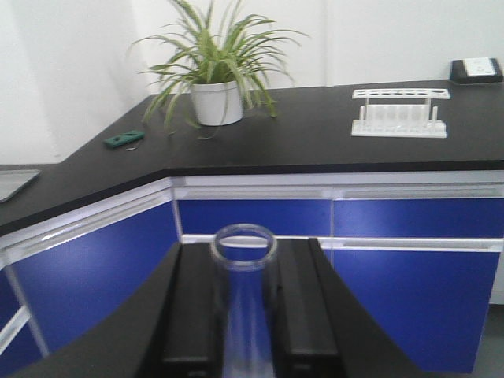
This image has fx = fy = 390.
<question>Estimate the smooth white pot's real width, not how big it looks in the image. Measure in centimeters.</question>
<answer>14.0</answer>
